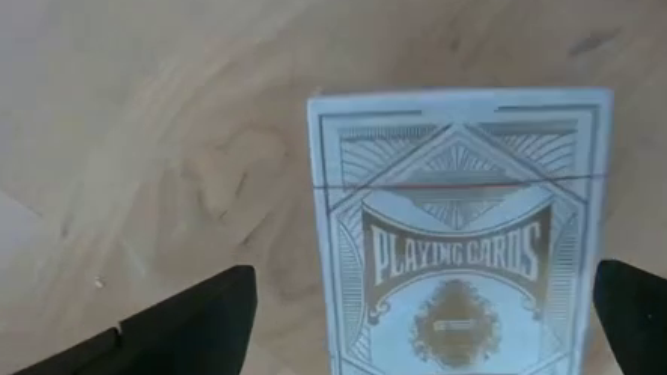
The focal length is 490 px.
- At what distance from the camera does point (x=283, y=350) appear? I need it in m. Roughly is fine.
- Looks like 0.15 m.
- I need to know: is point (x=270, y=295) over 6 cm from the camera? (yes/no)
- yes
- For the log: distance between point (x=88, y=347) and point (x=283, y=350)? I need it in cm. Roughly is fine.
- It comes to 8 cm.
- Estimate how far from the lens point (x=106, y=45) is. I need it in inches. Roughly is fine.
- Roughly 5 in.
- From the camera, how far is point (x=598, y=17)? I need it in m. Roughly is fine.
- The depth is 0.11 m.
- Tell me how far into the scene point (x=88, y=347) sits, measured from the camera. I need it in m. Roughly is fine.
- That's 0.07 m.
